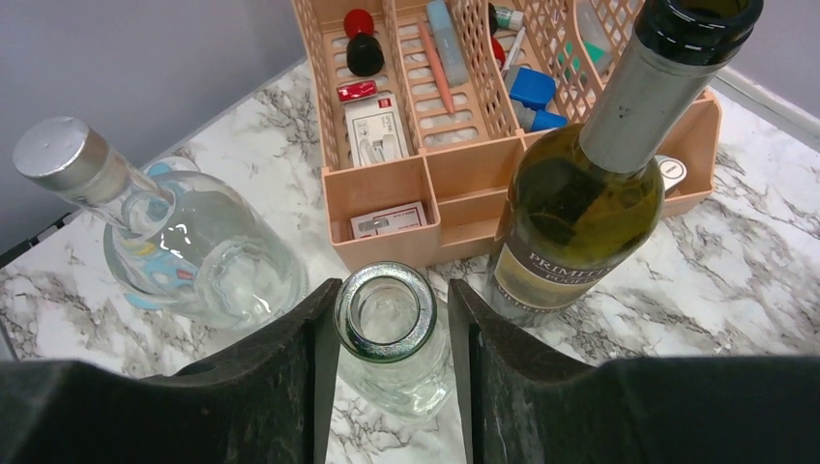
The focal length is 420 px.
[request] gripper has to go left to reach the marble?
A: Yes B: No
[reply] B
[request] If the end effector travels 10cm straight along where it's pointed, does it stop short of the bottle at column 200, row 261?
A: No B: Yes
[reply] A
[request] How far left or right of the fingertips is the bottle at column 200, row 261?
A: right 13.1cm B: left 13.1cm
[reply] B
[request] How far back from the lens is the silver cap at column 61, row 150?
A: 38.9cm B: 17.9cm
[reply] B
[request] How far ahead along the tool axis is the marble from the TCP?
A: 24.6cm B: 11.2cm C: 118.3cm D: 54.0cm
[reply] B
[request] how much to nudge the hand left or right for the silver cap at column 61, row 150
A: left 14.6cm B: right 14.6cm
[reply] A
